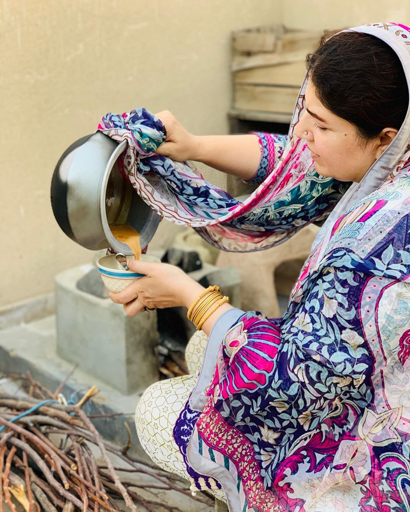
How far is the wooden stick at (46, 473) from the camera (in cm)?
216.4
